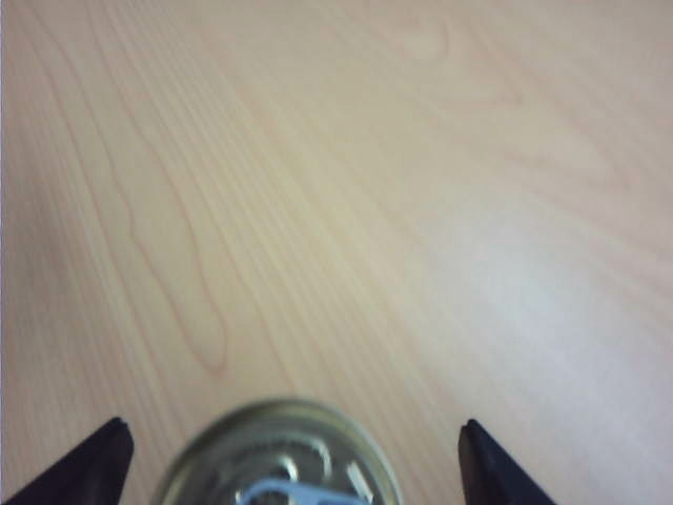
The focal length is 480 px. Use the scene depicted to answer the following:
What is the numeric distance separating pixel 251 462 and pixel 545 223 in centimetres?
16.5

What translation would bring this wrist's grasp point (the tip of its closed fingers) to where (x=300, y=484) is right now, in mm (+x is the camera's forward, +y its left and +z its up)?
(40, 3, -29)

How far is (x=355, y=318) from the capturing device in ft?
0.669

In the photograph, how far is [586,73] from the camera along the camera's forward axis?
27.9cm

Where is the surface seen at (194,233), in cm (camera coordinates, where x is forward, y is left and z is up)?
(23.4, 7.3, 0.9)

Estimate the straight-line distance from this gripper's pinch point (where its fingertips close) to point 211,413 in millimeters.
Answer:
102

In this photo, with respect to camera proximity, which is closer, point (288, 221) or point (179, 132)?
point (288, 221)

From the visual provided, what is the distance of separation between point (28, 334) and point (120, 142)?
116mm

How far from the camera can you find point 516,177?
0.789 feet

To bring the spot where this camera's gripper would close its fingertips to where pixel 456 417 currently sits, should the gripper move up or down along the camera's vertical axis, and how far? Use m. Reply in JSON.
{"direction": "down", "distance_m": 0.025}

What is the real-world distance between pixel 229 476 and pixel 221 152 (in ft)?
0.577

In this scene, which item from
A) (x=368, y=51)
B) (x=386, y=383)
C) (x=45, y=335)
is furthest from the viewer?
(x=368, y=51)

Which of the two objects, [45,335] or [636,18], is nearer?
[45,335]

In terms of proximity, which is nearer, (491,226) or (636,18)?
(491,226)

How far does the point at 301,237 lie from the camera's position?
229 mm

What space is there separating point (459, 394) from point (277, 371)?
2.84 inches

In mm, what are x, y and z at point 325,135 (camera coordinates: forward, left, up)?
(265, 9, 64)

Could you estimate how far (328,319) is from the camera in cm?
20.5

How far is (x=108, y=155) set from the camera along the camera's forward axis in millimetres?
267

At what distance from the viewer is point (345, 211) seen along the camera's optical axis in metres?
0.236

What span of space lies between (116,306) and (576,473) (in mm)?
196

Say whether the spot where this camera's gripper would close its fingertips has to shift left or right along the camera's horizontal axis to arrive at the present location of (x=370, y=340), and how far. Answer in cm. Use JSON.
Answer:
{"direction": "right", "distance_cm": 2.1}

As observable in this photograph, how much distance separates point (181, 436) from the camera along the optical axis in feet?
0.596

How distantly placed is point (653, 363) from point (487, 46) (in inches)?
8.10

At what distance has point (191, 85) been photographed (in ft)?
0.970

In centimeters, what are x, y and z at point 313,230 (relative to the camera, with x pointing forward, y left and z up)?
(23.0, 1.4, 1.0)

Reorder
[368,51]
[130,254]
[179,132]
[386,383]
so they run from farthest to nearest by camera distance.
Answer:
1. [368,51]
2. [179,132]
3. [130,254]
4. [386,383]
